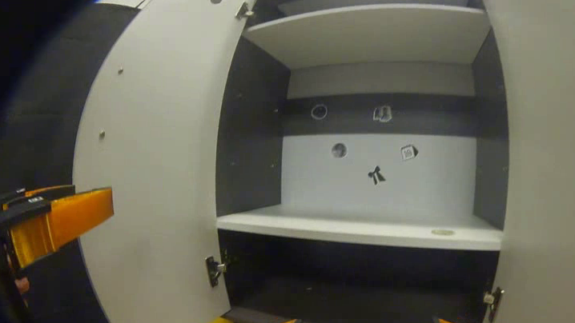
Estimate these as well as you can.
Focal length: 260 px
The distance between the lens and the surface at (393, 255) is 52 cm.
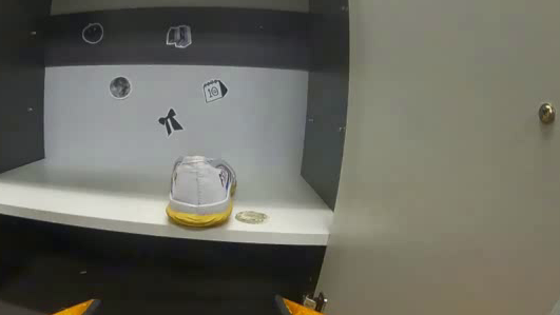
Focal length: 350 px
The distance between the lens and the yellowish sole at (199, 219) is 32 cm.
